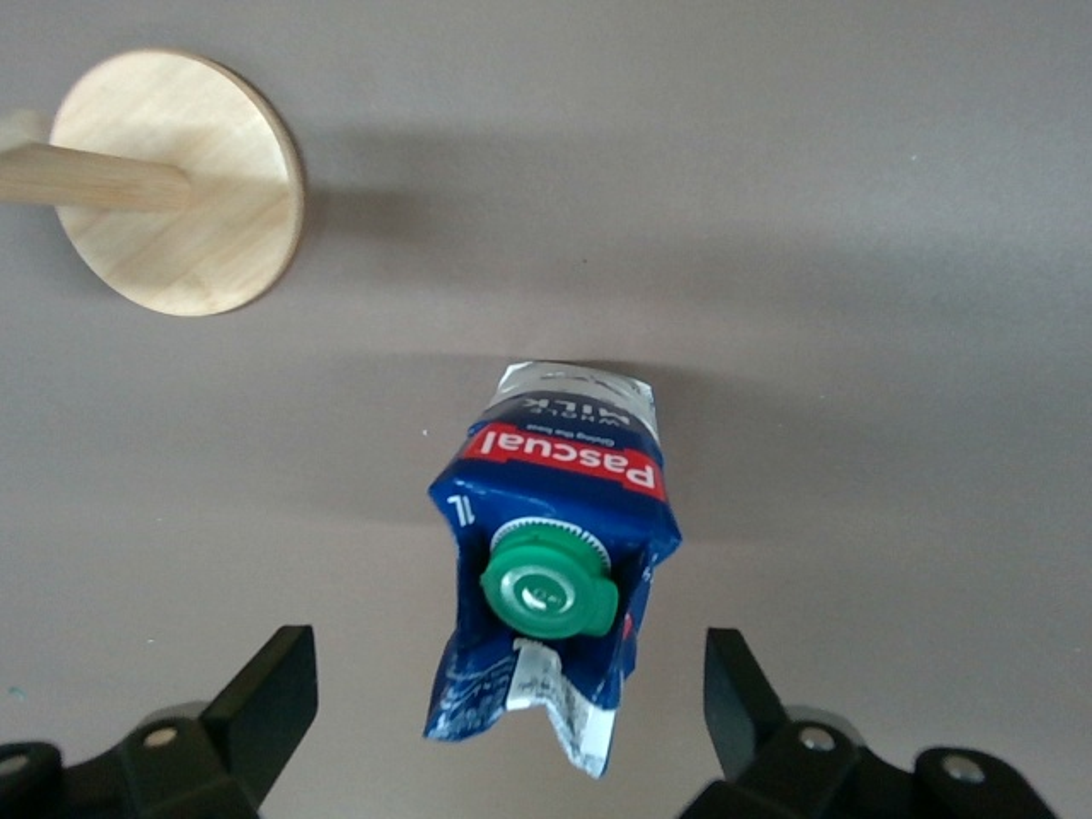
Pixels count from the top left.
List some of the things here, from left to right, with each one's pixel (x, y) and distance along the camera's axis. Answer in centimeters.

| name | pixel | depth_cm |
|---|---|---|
| wooden mug holder | [168, 174] | 30.5 |
| blue milk carton | [555, 504] | 17.0 |

